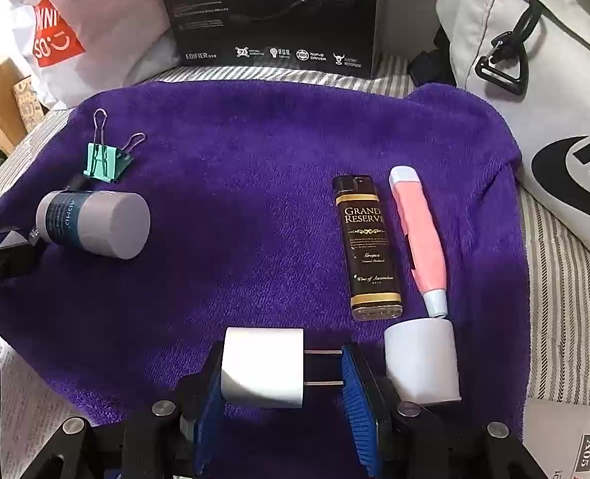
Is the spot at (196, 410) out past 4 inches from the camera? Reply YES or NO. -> NO.
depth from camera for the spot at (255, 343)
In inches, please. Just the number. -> 4.1
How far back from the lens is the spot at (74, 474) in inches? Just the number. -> 1.6
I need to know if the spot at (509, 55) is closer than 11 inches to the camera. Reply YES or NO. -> YES.
